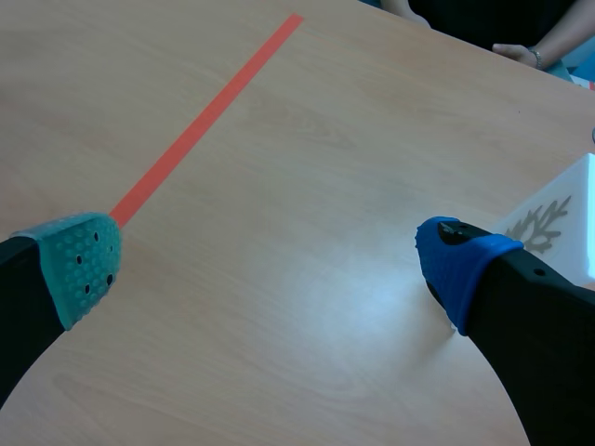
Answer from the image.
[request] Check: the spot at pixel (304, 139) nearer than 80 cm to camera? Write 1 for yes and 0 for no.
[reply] 1
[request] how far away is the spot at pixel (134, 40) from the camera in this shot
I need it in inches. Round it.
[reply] About 18 in
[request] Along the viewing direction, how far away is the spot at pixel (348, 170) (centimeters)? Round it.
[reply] About 40 cm
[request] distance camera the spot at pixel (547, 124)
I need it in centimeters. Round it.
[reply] About 48 cm
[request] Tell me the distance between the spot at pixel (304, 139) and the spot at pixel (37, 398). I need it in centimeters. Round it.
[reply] About 33 cm
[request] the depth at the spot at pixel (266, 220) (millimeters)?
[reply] About 351 mm
